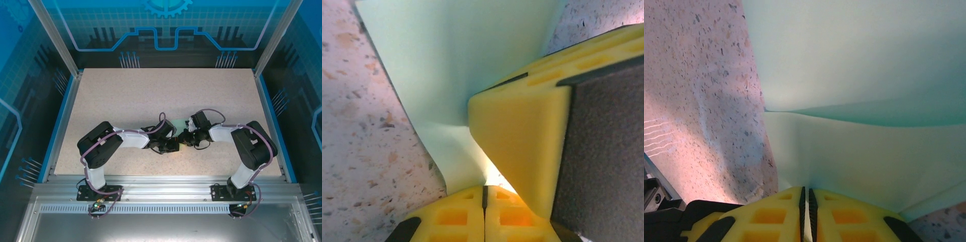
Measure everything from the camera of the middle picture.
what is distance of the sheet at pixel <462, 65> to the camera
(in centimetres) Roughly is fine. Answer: 7cm
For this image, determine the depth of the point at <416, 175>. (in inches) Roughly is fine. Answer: 3in
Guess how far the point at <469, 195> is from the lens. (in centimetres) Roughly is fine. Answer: 8cm
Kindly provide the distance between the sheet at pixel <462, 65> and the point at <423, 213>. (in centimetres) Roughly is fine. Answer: 5cm
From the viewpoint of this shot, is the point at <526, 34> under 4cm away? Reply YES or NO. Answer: NO
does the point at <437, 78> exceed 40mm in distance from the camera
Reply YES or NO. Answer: YES
